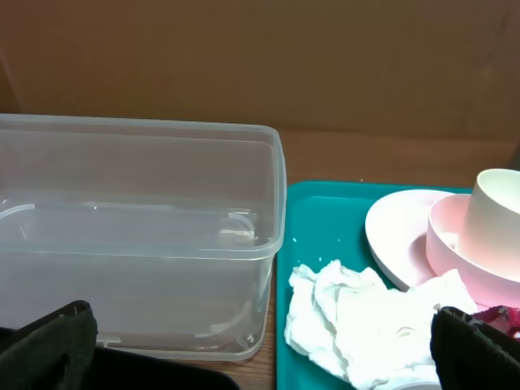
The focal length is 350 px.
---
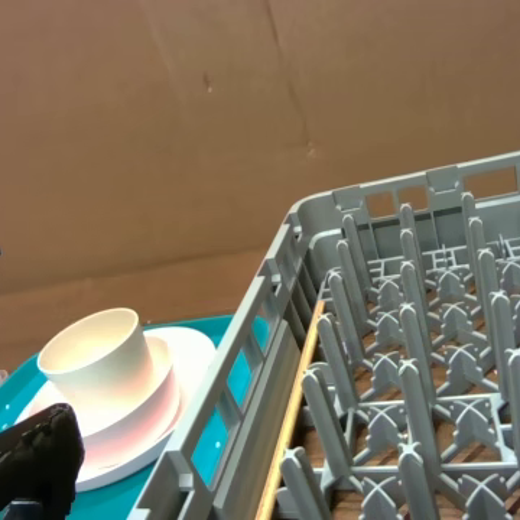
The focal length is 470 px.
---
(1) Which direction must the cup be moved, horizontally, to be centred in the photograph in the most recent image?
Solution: right
